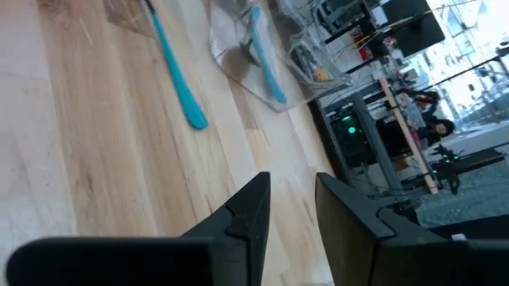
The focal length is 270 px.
If the teal handle at pixel (x=196, y=118) were picked up and set down right beside the blue handle at pixel (x=278, y=93), would it have moved mostly away from the camera or toward the camera? Answer: away from the camera
From the camera's view, does putting your hand on the right side of the teal handle at pixel (x=196, y=118) and pushing move the teal handle at pixel (x=196, y=118) toward the blue handle at pixel (x=278, y=93)? Answer: no
Which appears later when sweeping across the photo from left to right, the teal handle at pixel (x=196, y=118) or the blue handle at pixel (x=278, y=93)? Answer: the blue handle
If an ultrasonic sensor beside the lens pinged both, which echo would return first: the blue handle at pixel (x=278, y=93) or the teal handle at pixel (x=196, y=118)? Answer: the teal handle
